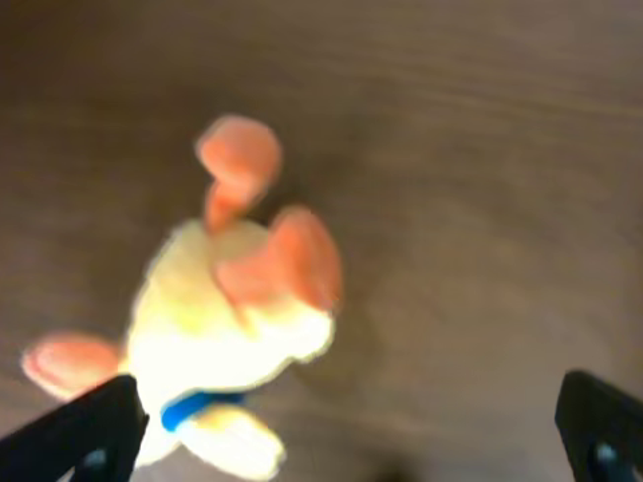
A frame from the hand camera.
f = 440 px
pixel <3, 172> camera distance ... 255 mm
pixel <277, 433> depth ... 206 mm
pixel <616, 90> depth (from camera) ... 201 mm
pixel <517, 375> depth estimate ... 191 mm
measured distance pixel <616, 90> to pixel <103, 441> ... 246 mm
lens-to-pixel <103, 441> distance ... 84 mm
viewer distance to pixel <20, 395> ... 232 mm
pixel <39, 379> depth (from camera) ... 164 mm
